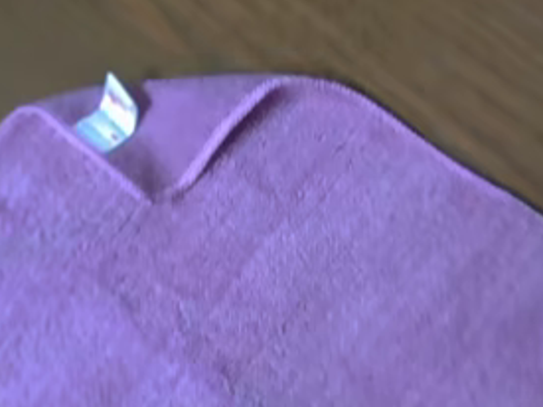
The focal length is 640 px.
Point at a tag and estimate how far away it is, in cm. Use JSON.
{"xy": [105, 127], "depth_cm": 30.9}
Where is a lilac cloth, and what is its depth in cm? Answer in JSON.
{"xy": [251, 289], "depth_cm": 29.5}
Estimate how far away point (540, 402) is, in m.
0.274
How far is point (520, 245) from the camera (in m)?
0.279
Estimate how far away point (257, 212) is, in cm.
29.7
